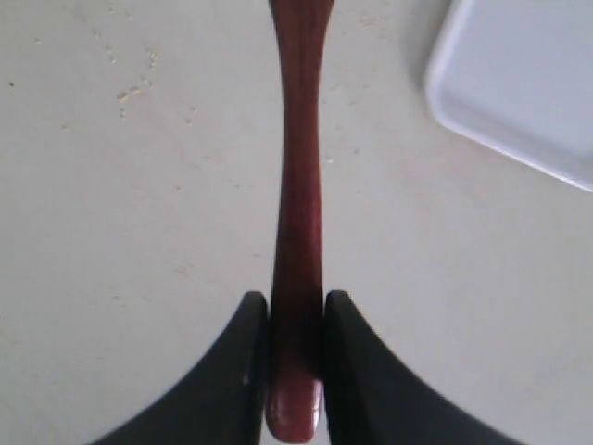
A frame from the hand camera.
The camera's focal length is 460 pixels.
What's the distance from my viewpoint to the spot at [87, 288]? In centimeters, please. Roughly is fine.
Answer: 27 centimeters or so.
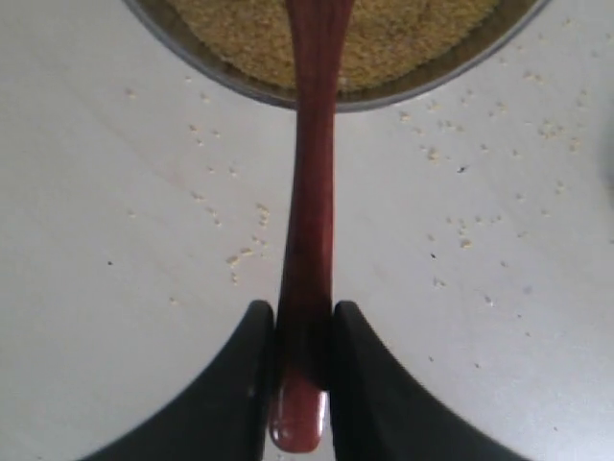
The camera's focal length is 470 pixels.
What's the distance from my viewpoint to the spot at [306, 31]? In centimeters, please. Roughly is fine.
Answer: 10 centimeters or so.
